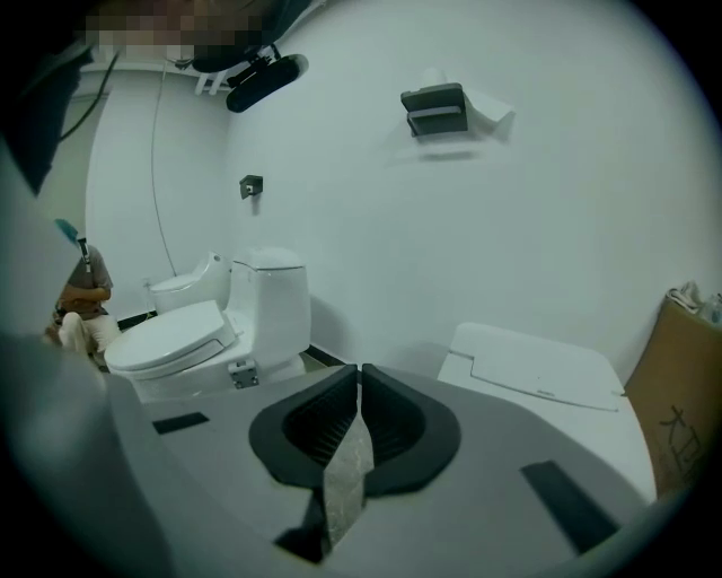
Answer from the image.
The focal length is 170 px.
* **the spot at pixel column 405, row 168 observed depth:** 45.0 cm
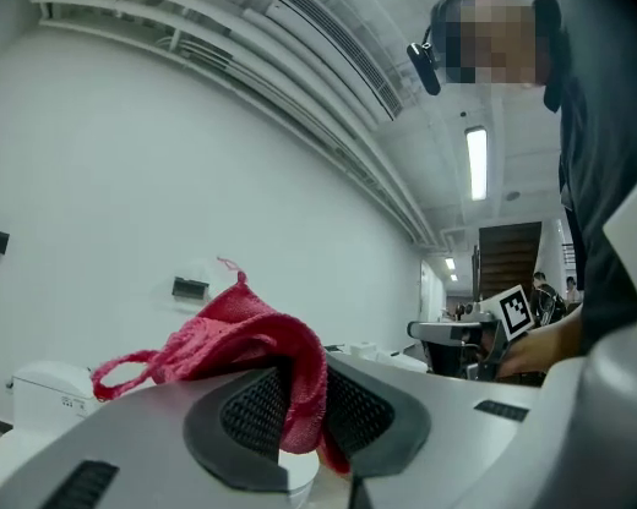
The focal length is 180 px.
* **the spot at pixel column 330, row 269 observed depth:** 168.8 cm
